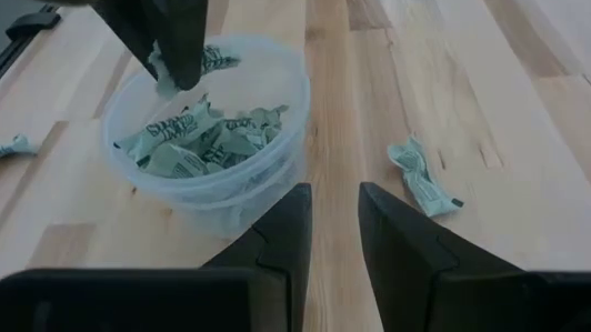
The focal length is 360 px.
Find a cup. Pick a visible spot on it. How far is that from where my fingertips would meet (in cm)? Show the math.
Where the fingertips would meet: at (336, 196), depth ≈ 10.9 cm
Cup: at (239, 182), depth ≈ 15.3 cm
Ahead = object depth - fingertip depth = 15.3 - 10.9 = 4.4 cm
Right of the fingertips ≈ -3.7 cm
Down from the fingertips ≈ 0.2 cm
Distance = √(ahead² + right² + down²) = √(4.4² + (-3.7)² + 0.2²) = 5.8 cm
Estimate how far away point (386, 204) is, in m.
0.09
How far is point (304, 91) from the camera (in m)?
0.18
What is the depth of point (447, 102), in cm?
27.3
